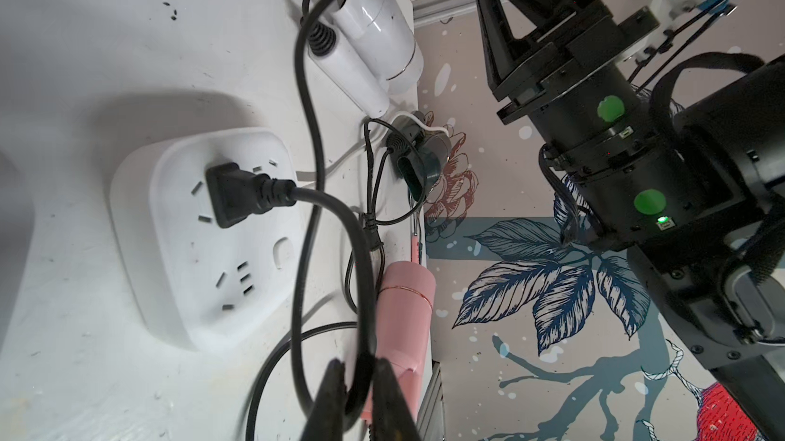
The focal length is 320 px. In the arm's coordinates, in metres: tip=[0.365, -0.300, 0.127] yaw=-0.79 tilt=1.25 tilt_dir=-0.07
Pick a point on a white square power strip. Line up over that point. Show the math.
White square power strip: pixel (212, 277)
Going straight down, the gripper lands at: (127, 338)
Gap right in the picture ≈ 0.015 m
Gap up in the picture ≈ 0.024 m
Picture right, in the arm's axes = (cos(yaw), sin(yaw)) = (cos(-0.79), sin(-0.79)) = (0.704, -0.710)
Picture up, in the arm's axes = (-sin(yaw), cos(yaw)) = (0.710, 0.704)
Move = gap right × picture right + gap up × picture up = 0.015 × (0.704, -0.710) + 0.024 × (0.710, 0.704) = (0.028, 0.006) m
Goal = tip + move = (0.365, -0.300) + (0.028, 0.006) = (0.393, -0.294) m
Length of the move = √(0.028² + 0.006²) = 0.029 m
Lined up before the move (within 0.02 m)? 0.029 ≥ 0.02, so no
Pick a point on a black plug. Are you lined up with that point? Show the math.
Black plug: pixel (244, 192)
Going straight down, the gripper lands at: (127, 338)
Gap right in the picture ≈ 0.012 m
Gap up in the picture ≈ 0.059 m
Picture right, in the arm's axes = (cos(yaw), sin(yaw)) = (cos(-0.79), sin(-0.79)) = (0.704, -0.710)
Picture up, in the arm's axes = (-sin(yaw), cos(yaw)) = (0.710, 0.704)
Move = gap right × picture right + gap up × picture up = 0.012 × (0.704, -0.710) + 0.059 × (0.710, 0.704) = (0.050, 0.033) m
Goal = tip + move = (0.365, -0.300) + (0.050, 0.033) = (0.415, -0.267) m
Length of the move = √(0.050² + 0.033²) = 0.060 m
Lined up (within 0.02 m)? 0.060 ≥ 0.02, so no
